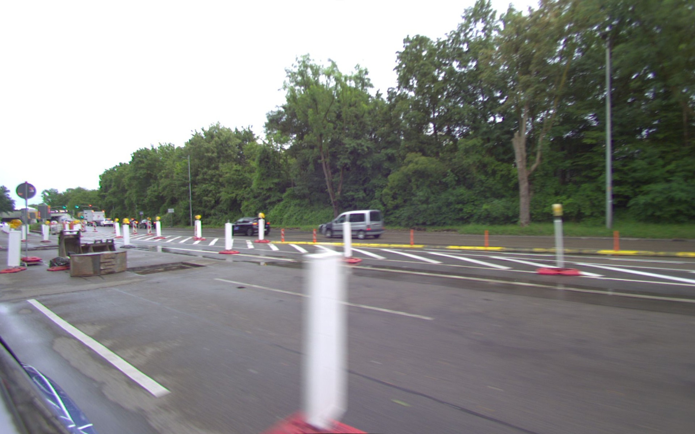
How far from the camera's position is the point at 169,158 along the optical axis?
210 ft

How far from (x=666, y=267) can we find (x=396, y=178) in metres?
20.7

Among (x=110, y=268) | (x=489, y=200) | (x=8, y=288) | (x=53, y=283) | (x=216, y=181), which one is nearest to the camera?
(x=8, y=288)

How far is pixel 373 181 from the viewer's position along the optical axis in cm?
3064

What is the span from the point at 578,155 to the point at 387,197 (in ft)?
43.9

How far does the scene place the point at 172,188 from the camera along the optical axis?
59409mm

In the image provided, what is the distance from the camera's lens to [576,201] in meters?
20.9

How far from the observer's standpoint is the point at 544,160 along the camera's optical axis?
22.4 meters

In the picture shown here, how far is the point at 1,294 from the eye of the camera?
7.75 meters

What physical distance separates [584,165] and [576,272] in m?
20.5

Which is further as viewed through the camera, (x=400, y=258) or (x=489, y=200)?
(x=489, y=200)

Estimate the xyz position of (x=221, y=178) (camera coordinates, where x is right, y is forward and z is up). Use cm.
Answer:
(-1673, 5004, 508)

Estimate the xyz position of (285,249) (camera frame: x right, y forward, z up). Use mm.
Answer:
(-2561, 16331, -1490)

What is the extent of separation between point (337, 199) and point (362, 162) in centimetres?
398

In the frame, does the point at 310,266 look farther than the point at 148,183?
No

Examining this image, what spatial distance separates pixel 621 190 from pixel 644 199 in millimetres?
2480

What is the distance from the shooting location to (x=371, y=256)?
1255 cm

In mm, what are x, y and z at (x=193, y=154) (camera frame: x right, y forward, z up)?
(-20640, 50283, 8273)

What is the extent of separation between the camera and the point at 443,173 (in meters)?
28.8

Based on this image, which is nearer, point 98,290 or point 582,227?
point 98,290

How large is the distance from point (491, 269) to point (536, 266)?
3.93ft

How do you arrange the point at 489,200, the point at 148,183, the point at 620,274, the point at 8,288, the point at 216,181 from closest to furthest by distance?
the point at 620,274
the point at 8,288
the point at 489,200
the point at 216,181
the point at 148,183

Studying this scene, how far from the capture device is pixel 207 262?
12988 mm
